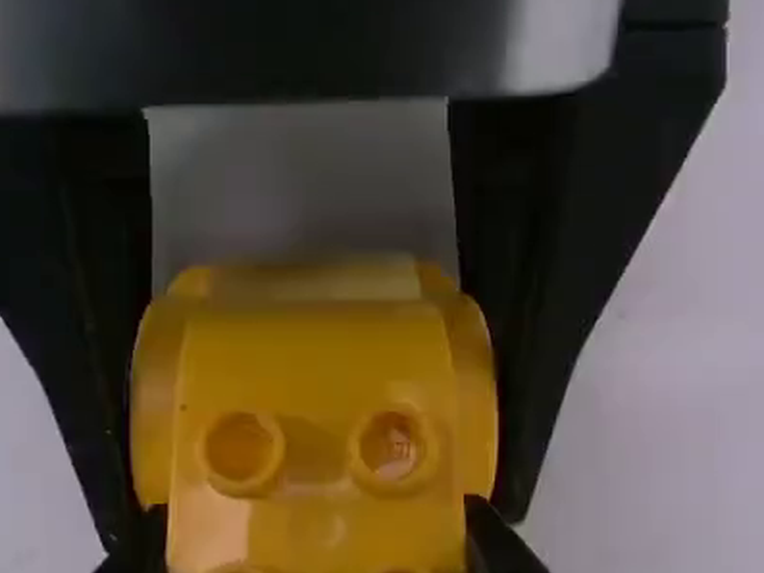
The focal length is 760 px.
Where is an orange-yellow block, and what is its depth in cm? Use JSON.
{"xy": [314, 420], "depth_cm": 8.2}
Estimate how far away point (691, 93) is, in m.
0.08
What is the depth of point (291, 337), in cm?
8.7
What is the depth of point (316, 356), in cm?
8.6
